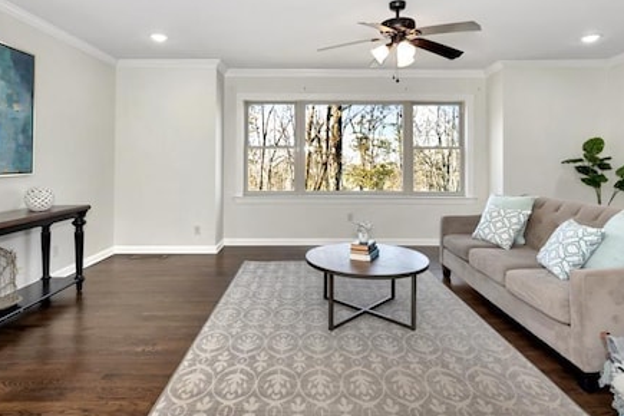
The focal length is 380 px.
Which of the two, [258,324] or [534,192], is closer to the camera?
[258,324]

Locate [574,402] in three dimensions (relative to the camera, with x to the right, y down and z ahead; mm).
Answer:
(1307, 951, 1913)

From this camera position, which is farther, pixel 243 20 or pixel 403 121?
pixel 403 121

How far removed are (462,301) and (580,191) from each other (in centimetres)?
302

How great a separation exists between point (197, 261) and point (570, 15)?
183 inches

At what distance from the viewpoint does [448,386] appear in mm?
2053

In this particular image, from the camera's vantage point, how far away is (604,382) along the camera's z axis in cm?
192

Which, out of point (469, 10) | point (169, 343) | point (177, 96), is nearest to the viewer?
point (169, 343)

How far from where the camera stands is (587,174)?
464 cm

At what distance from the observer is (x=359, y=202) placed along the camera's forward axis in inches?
212

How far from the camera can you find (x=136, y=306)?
10.8 ft

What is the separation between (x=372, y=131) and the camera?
17.8 feet

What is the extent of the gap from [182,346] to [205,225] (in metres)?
2.57

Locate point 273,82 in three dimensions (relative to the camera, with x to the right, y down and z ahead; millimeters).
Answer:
(-540, -1813, 5261)

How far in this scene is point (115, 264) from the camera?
451 cm

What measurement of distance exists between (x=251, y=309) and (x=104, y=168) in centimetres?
290

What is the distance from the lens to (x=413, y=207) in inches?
212

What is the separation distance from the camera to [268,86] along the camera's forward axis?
5.27 m

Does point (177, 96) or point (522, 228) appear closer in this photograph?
point (522, 228)

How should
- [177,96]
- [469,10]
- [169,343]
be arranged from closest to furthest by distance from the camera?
[169,343], [469,10], [177,96]

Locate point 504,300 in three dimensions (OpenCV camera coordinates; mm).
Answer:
(1400, 656, 2745)

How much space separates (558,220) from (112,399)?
3.35m

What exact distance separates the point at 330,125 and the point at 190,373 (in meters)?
3.96
